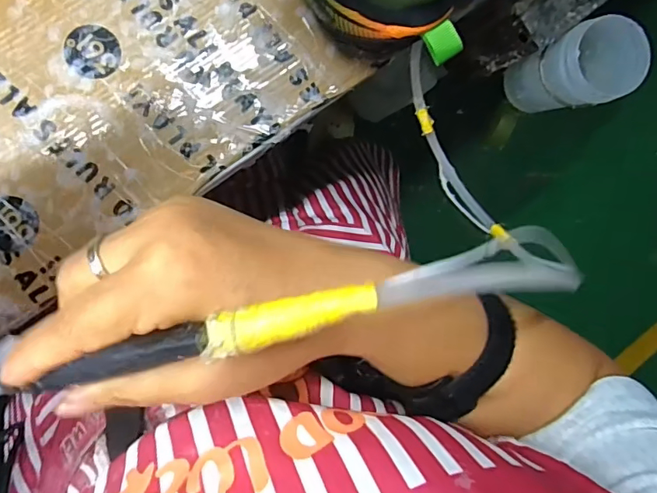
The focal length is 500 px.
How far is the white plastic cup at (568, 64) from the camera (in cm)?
48.9
